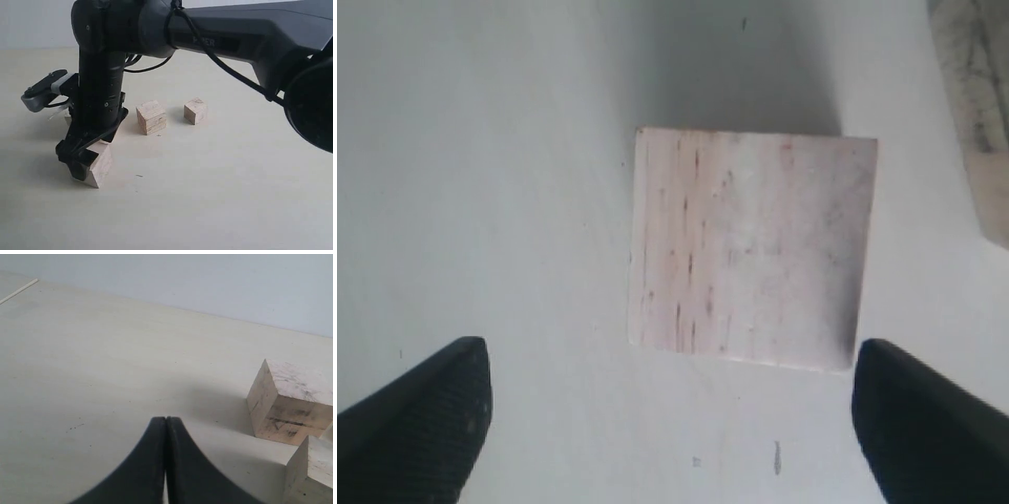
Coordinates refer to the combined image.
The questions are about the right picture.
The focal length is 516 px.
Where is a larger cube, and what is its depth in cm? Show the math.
Location: (752, 247)
Edges: (631, 243), (865, 255)
Span in pixels = sqrt((865 - 631)**2 + (255 - 243)**2) = 234 px
Physical span ~ 6.0 cm
Distance = focal length * physical span / span in pixels = 516 * 6.0 / 234 = 13.2 cm
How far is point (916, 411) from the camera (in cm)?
9.4
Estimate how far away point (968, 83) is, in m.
0.154
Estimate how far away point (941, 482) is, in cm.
8.7
